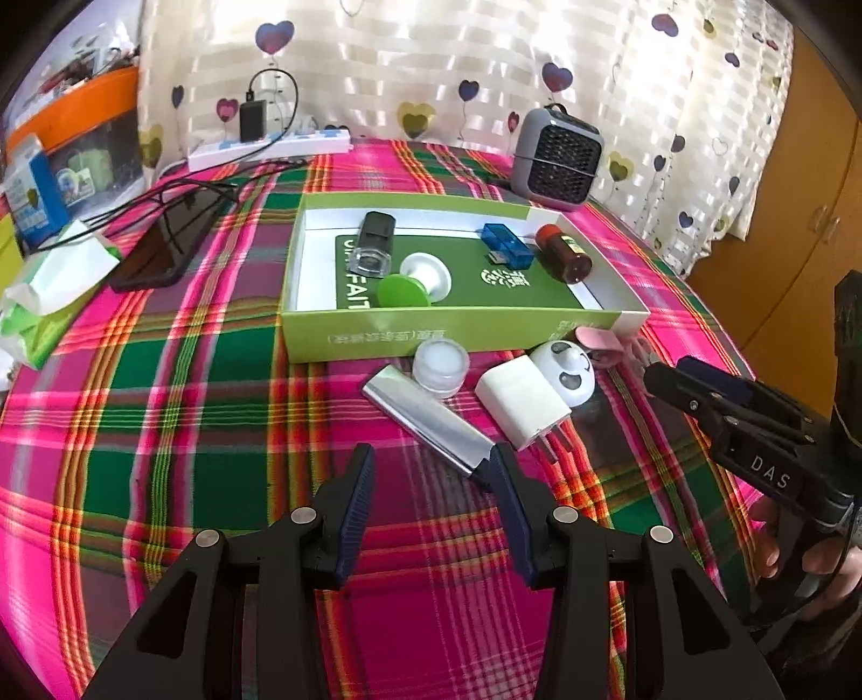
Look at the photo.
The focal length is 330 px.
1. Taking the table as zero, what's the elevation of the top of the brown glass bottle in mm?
approximately 33 mm
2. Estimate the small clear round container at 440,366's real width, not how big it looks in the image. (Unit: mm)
approximately 26 mm
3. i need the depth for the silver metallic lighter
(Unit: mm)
approximately 141 mm
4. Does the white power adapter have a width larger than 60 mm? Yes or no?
no
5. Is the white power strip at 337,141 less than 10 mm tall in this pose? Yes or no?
no
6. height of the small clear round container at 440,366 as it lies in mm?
approximately 18 mm
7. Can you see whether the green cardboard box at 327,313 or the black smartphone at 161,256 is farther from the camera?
the black smartphone
